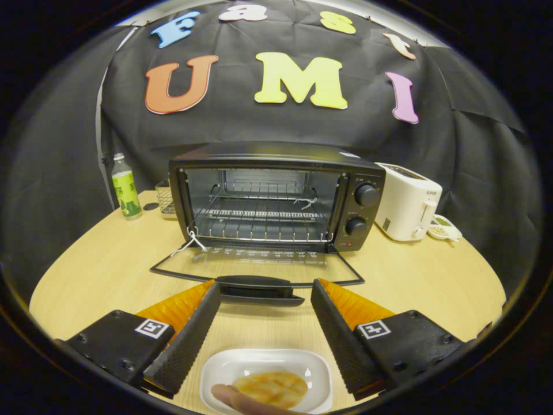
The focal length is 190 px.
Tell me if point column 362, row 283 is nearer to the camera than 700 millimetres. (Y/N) Y
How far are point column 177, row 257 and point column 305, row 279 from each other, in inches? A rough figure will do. 9 inches
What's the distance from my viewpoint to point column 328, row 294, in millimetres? 115 millimetres
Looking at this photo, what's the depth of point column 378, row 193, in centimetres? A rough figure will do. 26 centimetres
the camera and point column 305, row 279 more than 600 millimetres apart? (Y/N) N
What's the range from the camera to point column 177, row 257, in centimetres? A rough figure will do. 31 centimetres
